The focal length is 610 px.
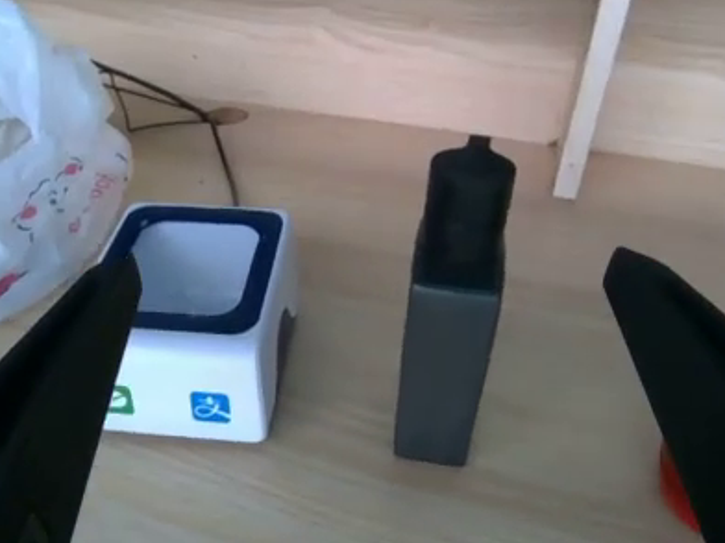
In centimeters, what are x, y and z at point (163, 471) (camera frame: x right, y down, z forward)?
(-9.3, 9.4, 27.6)

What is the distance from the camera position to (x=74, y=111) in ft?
1.377

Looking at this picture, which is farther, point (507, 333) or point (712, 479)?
point (507, 333)

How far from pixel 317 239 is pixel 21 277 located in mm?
194

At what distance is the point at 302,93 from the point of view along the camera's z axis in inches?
24.83

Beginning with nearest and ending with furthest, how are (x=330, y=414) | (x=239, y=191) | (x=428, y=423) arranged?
(x=428, y=423) → (x=330, y=414) → (x=239, y=191)

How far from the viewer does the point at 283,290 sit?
320mm

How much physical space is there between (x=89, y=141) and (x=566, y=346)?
34.4 cm

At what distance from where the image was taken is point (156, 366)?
26.3cm

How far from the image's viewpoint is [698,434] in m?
0.094

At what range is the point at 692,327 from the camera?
0.325 ft

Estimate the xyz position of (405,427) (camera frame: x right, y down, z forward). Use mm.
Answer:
(19, 69, 267)

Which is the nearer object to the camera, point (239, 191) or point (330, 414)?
point (330, 414)

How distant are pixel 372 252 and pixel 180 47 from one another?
37.5 centimetres

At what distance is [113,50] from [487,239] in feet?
1.979

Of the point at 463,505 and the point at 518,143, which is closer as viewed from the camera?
the point at 463,505

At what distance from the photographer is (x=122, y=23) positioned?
0.657m

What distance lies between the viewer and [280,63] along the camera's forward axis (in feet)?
2.037

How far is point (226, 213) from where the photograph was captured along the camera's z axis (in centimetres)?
33.3

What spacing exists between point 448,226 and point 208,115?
472 millimetres

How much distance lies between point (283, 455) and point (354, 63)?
42.2 cm

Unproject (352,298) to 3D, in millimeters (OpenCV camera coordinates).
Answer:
(-7, 18, 383)

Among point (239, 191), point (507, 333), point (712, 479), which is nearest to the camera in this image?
point (712, 479)
